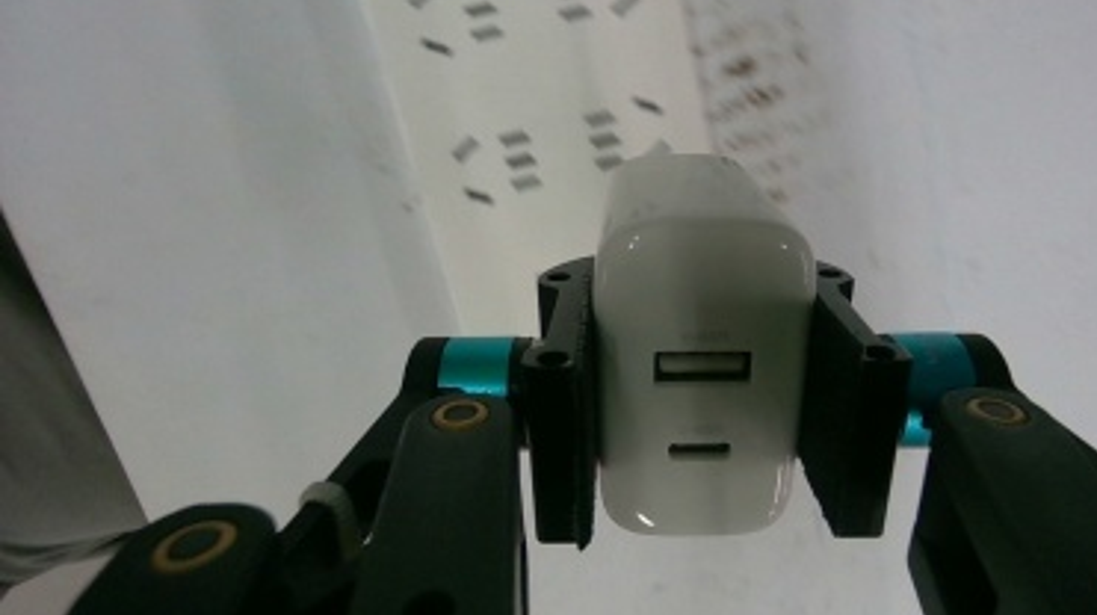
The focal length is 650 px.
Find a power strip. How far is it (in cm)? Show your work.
Position in the image: (518, 93)
Edge pixels: (408, 156), (696, 76)
Size in pixels = sqrt((696 - 408)^2 + (156 - 76)^2) = 299 px
Actual size: about 8.5 cm
Distance = focal length * actual size / size in pixels = 650 * 8.5 / 299 = 18.5 cm
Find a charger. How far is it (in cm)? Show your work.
Position in the image: (705, 388)
Edge pixels: (598, 344), (805, 344)
Size in pixels = 805 - 598 = 207 px
Actual size: about 3.0 cm
Distance = focal length * actual size / size in pixels = 650 * 3.0 / 207 = 9.4 cm
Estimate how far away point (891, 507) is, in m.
0.253
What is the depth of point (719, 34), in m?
0.210
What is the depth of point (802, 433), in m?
0.100
